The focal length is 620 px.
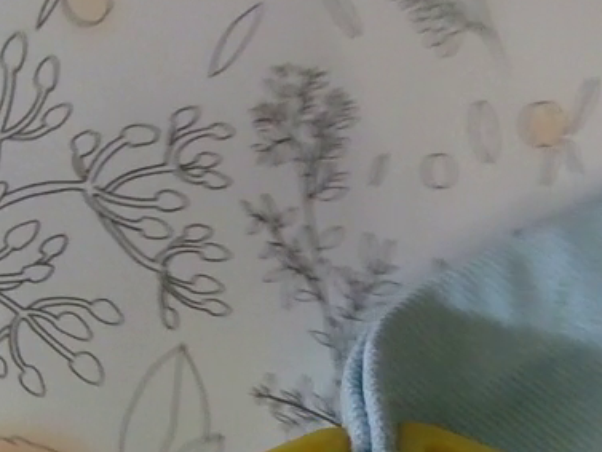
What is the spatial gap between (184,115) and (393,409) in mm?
59

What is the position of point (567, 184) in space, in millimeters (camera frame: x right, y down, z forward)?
(52, -8, 116)

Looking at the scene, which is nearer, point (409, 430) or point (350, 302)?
point (409, 430)

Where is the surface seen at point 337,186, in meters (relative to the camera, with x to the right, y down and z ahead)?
(0.007, -0.007, 0.109)

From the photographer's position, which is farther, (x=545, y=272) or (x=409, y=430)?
(x=545, y=272)

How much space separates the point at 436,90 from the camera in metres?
0.11

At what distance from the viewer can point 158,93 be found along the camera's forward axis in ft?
0.34

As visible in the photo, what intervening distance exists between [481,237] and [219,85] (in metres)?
0.05

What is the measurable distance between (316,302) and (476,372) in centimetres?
3.2

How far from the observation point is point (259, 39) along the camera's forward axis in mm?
104

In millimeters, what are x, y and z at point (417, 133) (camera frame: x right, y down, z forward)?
(21, -17, 110)

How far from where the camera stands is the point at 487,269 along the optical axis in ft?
0.37

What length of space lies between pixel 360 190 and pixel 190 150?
3.0 centimetres

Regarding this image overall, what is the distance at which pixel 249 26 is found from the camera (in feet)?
0.34

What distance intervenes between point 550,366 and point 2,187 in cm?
9.9

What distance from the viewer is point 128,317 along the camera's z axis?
10.5 cm

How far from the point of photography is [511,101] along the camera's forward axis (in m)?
0.11

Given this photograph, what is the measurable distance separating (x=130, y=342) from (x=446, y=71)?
2.83 inches

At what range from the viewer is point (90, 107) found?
10.1 cm

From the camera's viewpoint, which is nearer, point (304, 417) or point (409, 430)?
point (409, 430)

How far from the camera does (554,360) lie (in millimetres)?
114
